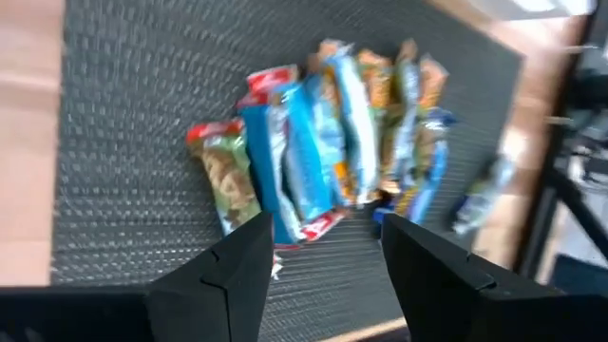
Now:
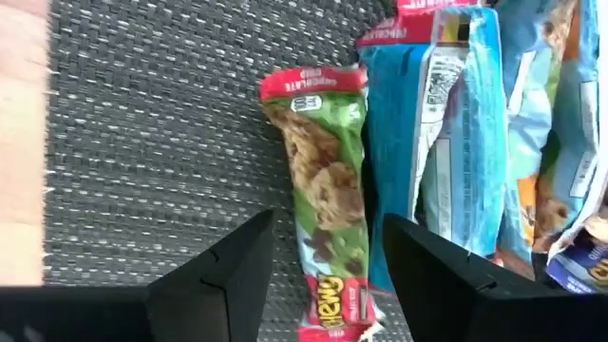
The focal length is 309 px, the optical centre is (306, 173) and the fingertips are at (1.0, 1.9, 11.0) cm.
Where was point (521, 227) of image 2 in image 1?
[339, 190]
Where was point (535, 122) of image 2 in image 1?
[332, 134]
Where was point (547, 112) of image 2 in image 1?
[336, 129]
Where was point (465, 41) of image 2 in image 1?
[283, 104]
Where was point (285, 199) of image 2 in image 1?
[209, 198]
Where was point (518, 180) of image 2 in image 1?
[334, 165]
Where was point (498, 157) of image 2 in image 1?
[318, 155]
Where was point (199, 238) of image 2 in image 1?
[156, 232]
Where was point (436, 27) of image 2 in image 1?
[269, 98]
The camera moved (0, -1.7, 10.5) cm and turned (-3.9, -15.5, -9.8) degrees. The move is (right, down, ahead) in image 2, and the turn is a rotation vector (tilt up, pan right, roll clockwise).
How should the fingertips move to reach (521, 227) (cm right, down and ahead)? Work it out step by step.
In image 1: (339, 190)
Lens distortion: small
With the camera's turn undone = (339, 190) rotated by (3.9, 15.5, 9.8) degrees = (426, 183)
Shift in x = 426 - 521 = -95 px
Pixels from centre = 426 - 306 = 120 px
Depth = (focal length * move right - pixels from centre * move ahead) / shift = (309 * 0 - 120 * 10.5) / (-95) = (0 - 1260) / (-95) = -1260 / (-95) = 13.3 cm
Right of the camera ~ 9.4 cm
Down from the camera ~ 2.4 cm
Offset = (right, down, depth) - fingertips = (9.4, 2.4, 13.3) - (1.0, 1.9, 11.0) = (8.4, 0.5, 2.3) cm
Would closing now pinch that exact spot? no
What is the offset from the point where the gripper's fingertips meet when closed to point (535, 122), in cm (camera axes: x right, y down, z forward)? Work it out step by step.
In image 1: (332, 134)
Lens distortion: small
With the camera's turn undone = (332, 134) rotated by (3.9, 15.5, 9.8) degrees = (430, 122)
Shift in x = 430 - 535 = -105 px
Pixels from centre = 430 - 306 = 124 px
Depth = (focal length * move right - pixels from centre * move ahead) / shift = (309 * 0 - 124 * 10.5) / (-105) = (0 - 1302) / (-105) = -1302 / (-105) = 12.4 cm
Right of the camera = (x - centre x) * depth / focal length = (535 - 306) * 12.4 / 309 = 9.2 cm
Down from the camera = (y - centre y) * depth / focal length = (122 - 173) * 12.4 / 309 = -2.0 cm
Offset = (right, down, depth) - fingertips = (9.2, -2.0, 12.4) - (1.0, 1.9, 11.0) = (8.2, -3.9, 1.4) cm
Would closing now pinch that exact spot? no
